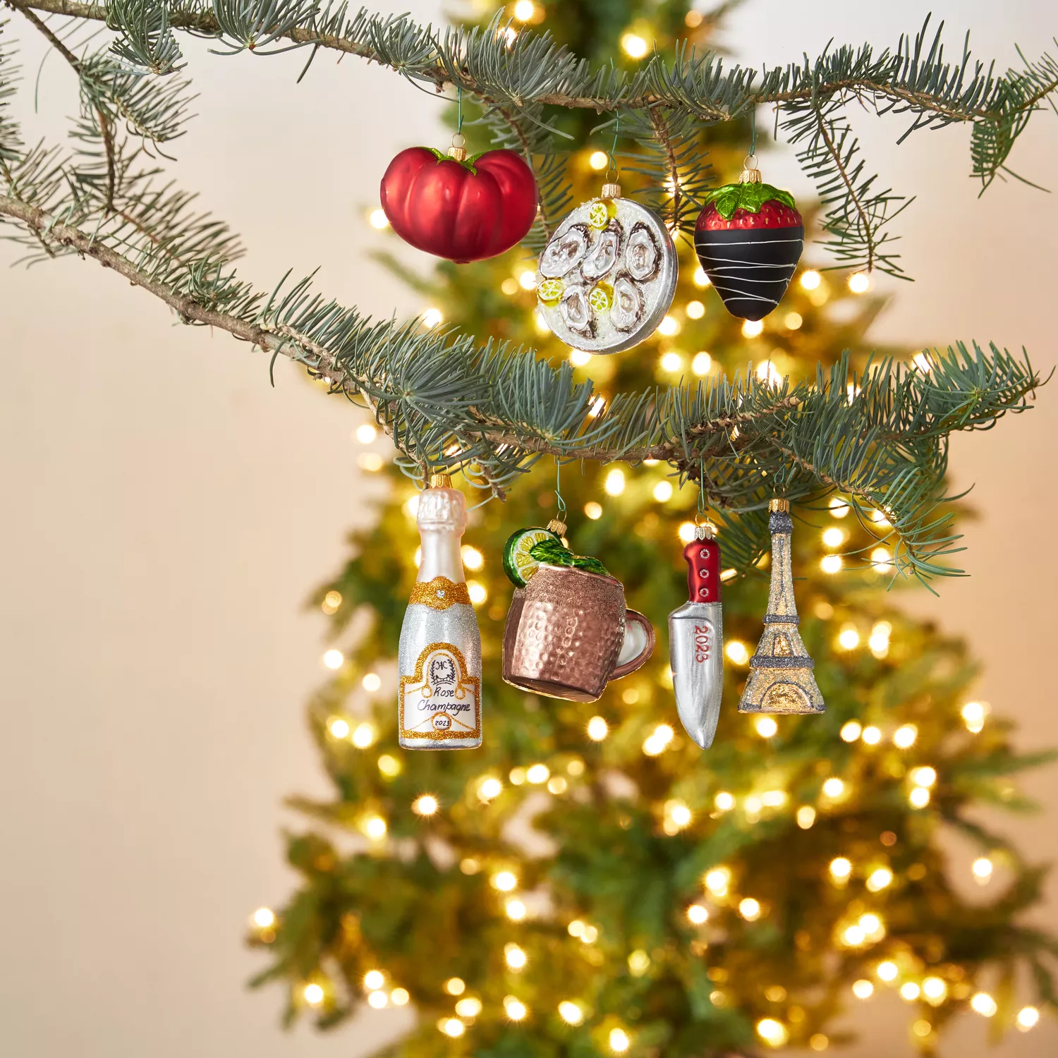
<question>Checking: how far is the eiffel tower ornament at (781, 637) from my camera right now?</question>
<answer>90.3 centimetres.</answer>
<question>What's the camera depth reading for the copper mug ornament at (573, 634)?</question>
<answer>88.9 centimetres.</answer>
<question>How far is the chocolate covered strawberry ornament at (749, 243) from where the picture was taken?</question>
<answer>89.7 centimetres.</answer>
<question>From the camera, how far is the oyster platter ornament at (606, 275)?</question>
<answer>88.6 centimetres.</answer>
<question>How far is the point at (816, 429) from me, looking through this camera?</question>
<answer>79.3 centimetres.</answer>
